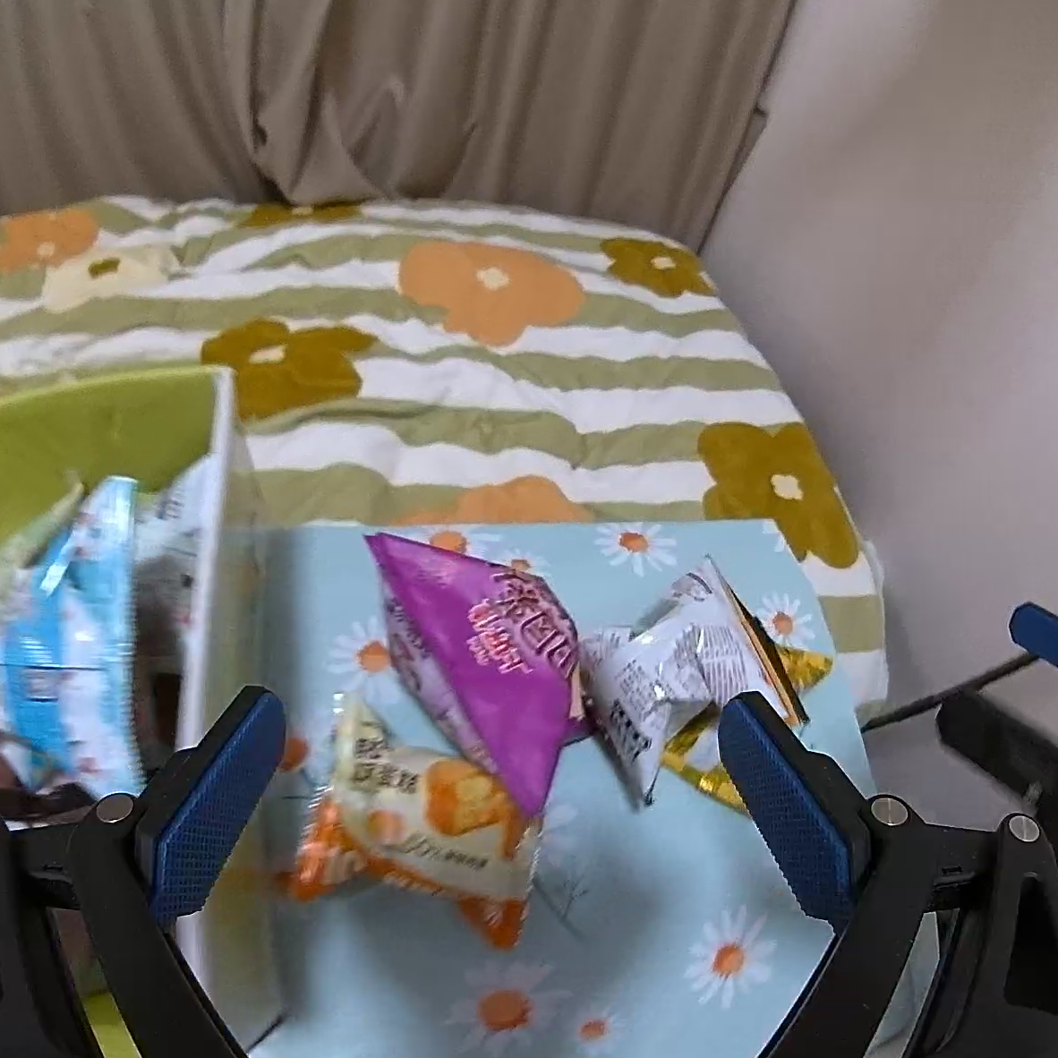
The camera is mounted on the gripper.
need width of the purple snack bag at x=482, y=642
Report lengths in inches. 3 in.
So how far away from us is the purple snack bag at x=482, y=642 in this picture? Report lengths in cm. 24 cm.
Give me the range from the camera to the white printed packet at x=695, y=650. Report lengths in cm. 25 cm.
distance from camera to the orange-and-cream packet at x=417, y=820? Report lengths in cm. 22 cm.
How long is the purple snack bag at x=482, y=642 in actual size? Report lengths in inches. 5 in.
